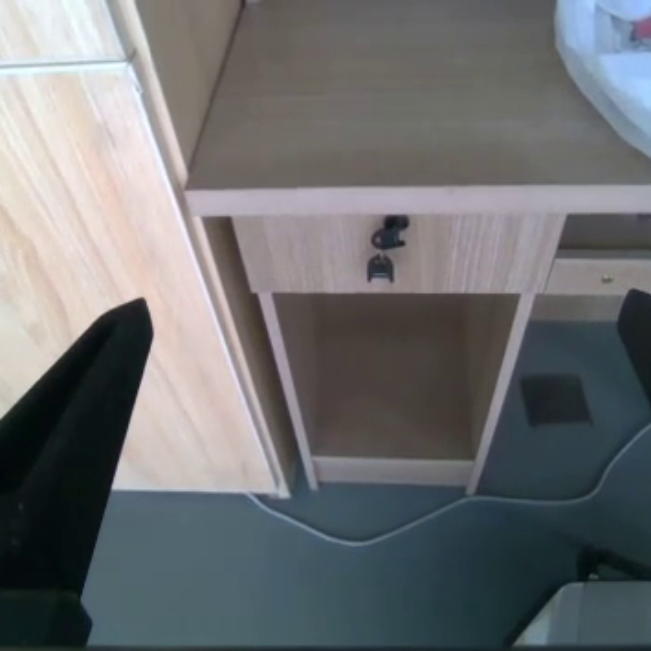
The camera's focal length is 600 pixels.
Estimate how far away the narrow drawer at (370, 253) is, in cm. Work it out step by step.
Physical size ≈ 29.5 cm
Endpoints: (242, 253), (552, 253)
Apparent size = 552 - 242 = 310 px
Distance = focal length × physical size / apparent size = 600 × 29.5 / 310 = 57.1 cm
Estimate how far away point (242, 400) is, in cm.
74.5
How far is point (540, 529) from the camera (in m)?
1.02
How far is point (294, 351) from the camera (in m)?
0.78
